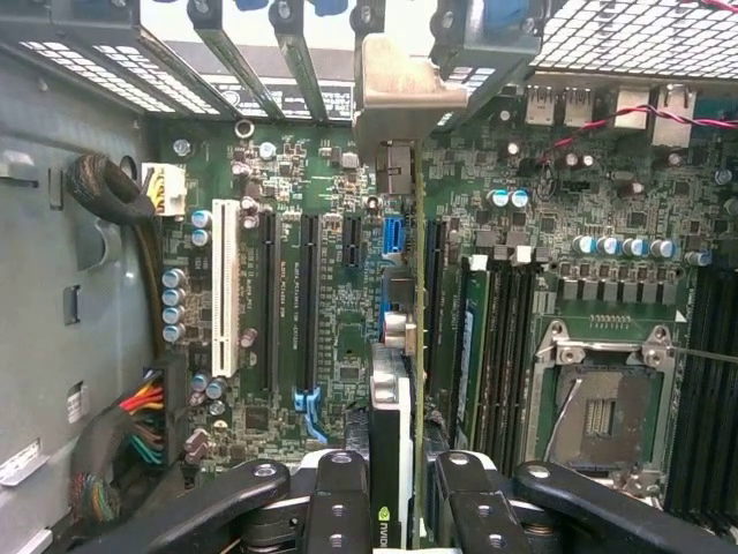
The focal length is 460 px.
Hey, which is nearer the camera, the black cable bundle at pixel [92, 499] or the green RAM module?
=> black cable bundle
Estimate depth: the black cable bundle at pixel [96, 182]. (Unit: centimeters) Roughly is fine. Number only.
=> 16
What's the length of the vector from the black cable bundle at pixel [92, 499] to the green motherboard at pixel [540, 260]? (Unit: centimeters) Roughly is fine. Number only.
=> 21
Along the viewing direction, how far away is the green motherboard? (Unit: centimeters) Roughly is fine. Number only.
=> 21
